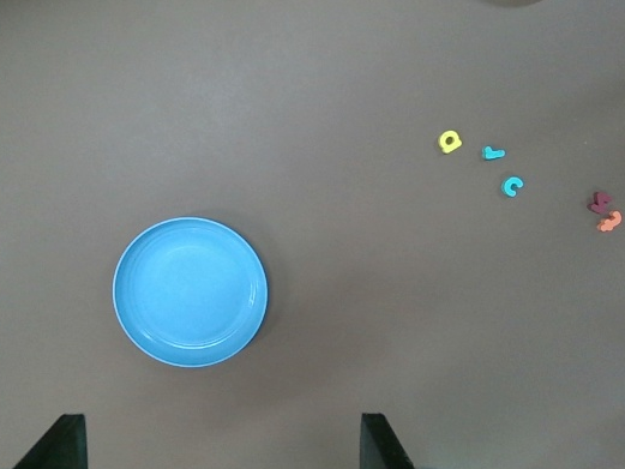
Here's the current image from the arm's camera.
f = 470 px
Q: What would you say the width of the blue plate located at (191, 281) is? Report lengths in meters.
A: Around 0.198 m
